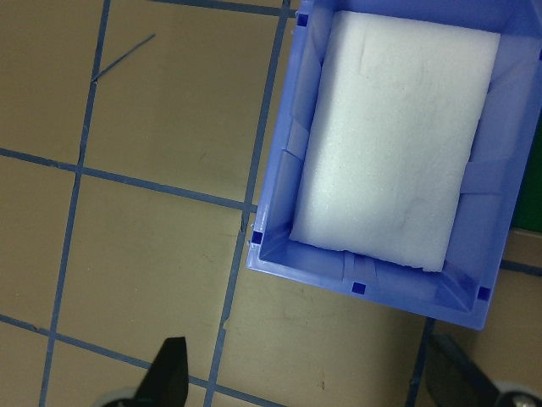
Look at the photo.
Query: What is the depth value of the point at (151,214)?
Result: The camera is 51.8 cm from the point at (151,214).
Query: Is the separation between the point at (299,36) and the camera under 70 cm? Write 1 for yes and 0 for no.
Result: 1
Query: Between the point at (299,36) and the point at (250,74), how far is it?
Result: About 16.2 cm apart.
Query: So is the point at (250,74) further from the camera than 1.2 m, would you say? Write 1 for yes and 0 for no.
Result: 0
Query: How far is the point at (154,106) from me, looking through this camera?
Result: 51.1 cm, roughly.
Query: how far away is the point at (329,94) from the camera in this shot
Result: Looks like 43.6 cm.
